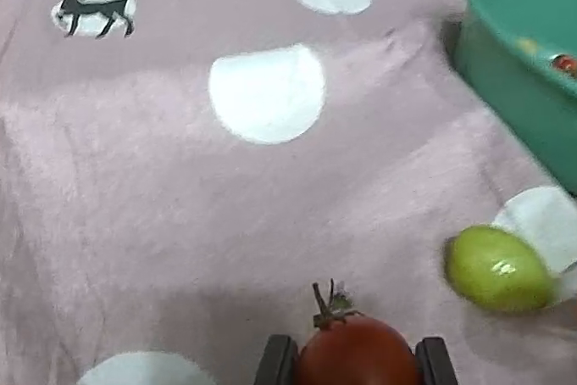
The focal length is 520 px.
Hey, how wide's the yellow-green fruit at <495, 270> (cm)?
3.5 centimeters.

